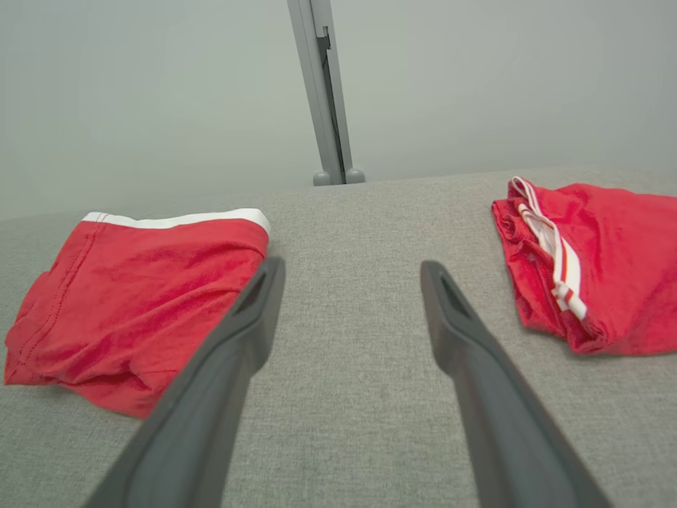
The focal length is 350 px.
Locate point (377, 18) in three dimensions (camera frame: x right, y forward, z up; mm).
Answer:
(62, 545, 381)

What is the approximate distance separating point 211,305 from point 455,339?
195 millimetres

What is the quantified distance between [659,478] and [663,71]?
0.67 m

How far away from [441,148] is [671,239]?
0.48 metres

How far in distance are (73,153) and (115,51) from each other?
0.933 ft

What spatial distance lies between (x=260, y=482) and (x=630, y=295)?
0.802 feet

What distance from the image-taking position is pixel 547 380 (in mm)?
196

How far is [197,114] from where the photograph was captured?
2.261 feet

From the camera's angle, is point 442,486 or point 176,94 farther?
point 176,94

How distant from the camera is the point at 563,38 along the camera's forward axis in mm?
520

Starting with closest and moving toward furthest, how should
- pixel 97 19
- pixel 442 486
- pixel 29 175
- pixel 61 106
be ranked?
pixel 442 486, pixel 97 19, pixel 61 106, pixel 29 175

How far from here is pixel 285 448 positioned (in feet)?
0.63

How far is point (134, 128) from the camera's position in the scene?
2.391 feet

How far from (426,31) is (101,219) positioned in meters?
0.54

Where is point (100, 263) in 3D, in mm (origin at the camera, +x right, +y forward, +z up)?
(-184, 271, -7)

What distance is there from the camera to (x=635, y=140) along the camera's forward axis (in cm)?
59.4

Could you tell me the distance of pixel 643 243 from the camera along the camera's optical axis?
0.763 ft

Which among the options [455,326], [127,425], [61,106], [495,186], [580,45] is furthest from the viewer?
[61,106]

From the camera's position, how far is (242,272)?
0.868 feet

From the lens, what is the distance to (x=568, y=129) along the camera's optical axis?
0.60 m

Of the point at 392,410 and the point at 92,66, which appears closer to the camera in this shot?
the point at 392,410

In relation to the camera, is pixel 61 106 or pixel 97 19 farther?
pixel 61 106

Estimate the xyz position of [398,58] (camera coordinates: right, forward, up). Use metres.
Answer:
(0.101, 0.578, 0.335)
